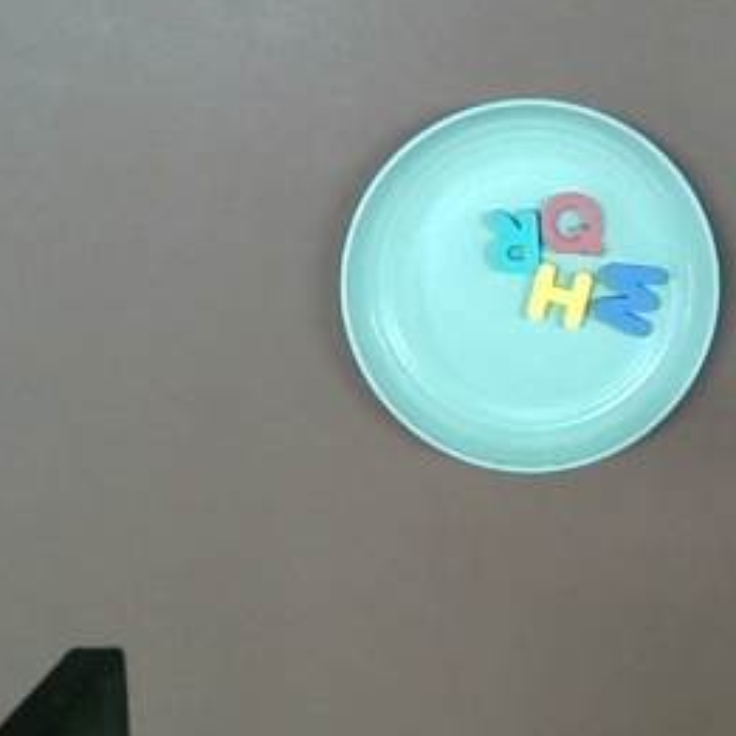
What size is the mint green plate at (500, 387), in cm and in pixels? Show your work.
Physical span ≈ 19.8 cm
Opposite edges: (342, 286), (717, 286)
Span in the image = 717 − 342 = 375 px
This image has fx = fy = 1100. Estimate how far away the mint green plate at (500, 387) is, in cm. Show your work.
Depth = focal length × physical span / span in the image = 1100 × 19.8 / 375 = 58.1 cm
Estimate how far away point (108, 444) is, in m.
0.623
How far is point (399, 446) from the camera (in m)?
0.620
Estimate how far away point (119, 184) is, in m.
0.595
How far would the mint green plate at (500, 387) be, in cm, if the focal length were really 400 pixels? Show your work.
Depth = focal length × physical span / span in the image = 400 × 19.8 / 375 = 21.1 cm
